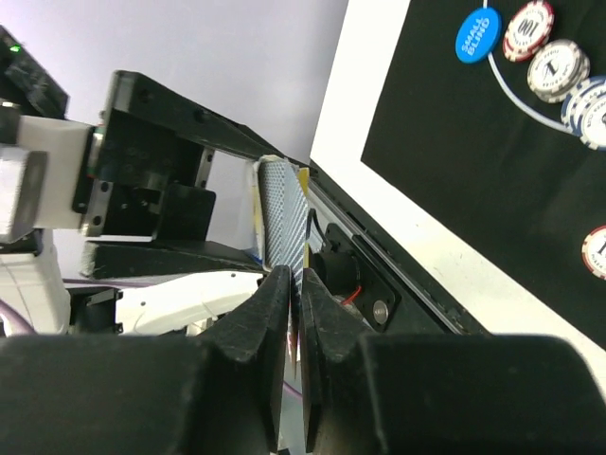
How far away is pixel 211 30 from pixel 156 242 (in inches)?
19.13

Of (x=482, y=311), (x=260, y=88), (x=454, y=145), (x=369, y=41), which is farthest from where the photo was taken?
(x=260, y=88)

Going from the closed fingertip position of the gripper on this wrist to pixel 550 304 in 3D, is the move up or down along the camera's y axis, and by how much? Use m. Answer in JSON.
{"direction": "down", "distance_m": 0.045}

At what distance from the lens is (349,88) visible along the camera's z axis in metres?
0.59

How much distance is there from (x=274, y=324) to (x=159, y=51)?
613 millimetres

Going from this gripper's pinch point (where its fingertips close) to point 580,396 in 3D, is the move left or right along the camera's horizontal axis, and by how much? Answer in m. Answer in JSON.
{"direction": "right", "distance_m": 0.027}

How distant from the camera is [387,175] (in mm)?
500

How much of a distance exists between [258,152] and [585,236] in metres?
0.25

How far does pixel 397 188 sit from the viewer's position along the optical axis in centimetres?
48.1

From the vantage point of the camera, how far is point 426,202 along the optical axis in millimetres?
432

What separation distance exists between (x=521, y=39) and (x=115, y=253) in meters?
0.36

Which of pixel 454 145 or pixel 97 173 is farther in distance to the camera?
pixel 454 145

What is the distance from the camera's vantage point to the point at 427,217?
43.0 centimetres

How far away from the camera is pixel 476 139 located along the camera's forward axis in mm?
370

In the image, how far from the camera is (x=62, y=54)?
537 millimetres

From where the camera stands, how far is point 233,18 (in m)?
0.59

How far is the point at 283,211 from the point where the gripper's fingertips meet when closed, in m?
0.05

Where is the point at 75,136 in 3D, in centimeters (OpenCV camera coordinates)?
(-12.0, -4.8, 19.7)

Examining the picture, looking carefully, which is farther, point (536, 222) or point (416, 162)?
point (416, 162)

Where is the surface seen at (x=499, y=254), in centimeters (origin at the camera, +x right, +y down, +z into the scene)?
(18.5, 2.6, 34.5)

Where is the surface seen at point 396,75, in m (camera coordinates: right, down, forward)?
(0.125, -0.197, 0.486)

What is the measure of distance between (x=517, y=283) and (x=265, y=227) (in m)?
0.24

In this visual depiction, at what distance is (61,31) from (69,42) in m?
0.01

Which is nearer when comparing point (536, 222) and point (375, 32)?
point (536, 222)

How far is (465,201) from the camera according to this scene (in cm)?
38.2

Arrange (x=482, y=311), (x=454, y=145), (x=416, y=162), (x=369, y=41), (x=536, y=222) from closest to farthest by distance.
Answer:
(x=536, y=222), (x=482, y=311), (x=454, y=145), (x=416, y=162), (x=369, y=41)

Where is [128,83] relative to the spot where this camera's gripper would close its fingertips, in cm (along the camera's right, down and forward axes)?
(-8.7, -9.3, 4.4)
